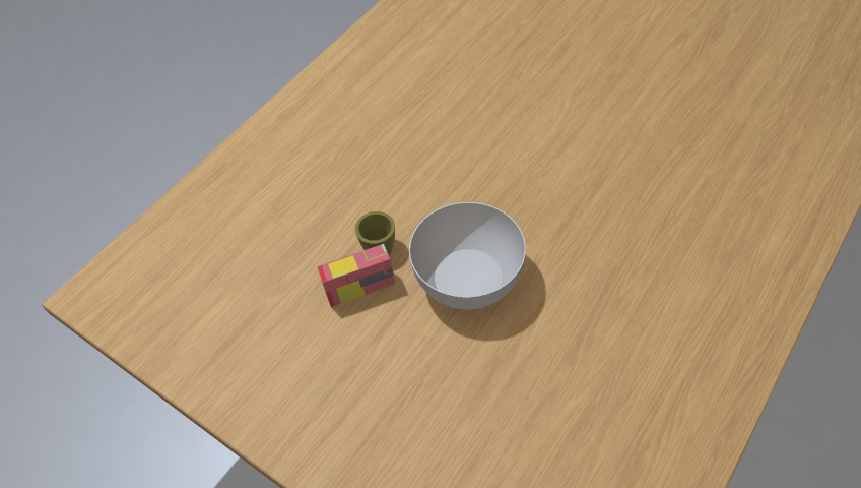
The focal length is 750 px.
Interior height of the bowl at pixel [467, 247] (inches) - 2.8 inches
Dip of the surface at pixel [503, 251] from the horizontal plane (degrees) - 54 degrees
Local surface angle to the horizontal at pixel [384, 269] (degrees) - 90 degrees
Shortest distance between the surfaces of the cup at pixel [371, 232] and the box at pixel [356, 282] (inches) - 0.5 inches
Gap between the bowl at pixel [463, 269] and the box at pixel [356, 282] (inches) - 1.0 inches
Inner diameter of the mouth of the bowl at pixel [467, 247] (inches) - 6.1 inches
